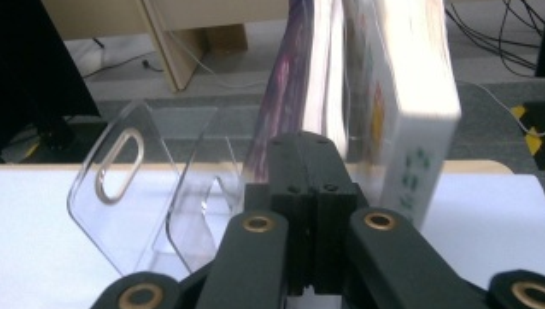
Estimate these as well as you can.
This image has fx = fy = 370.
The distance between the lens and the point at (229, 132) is thirty-eight centimetres.
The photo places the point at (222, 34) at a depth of one hundred ninety-seven centimetres.
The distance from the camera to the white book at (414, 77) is twelve centimetres.
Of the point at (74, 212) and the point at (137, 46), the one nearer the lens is the point at (74, 212).
